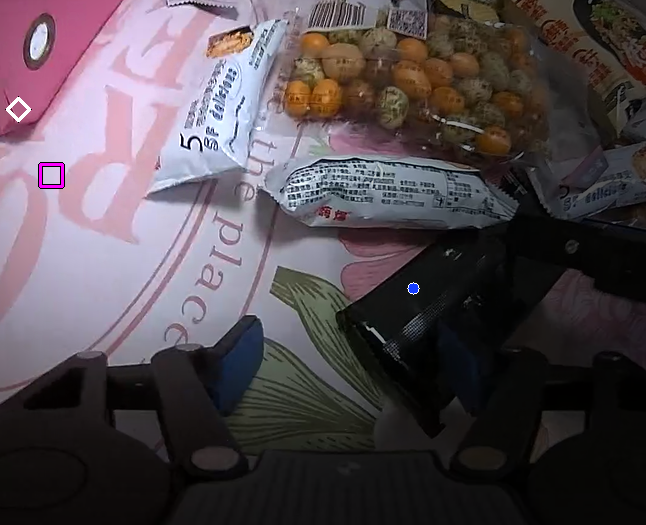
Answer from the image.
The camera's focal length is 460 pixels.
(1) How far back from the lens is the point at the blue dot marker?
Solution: 17.3 cm
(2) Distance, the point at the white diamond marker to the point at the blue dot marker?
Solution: 18.5 cm
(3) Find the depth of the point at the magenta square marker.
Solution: 17.0 cm
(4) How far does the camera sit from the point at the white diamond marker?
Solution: 15.8 cm
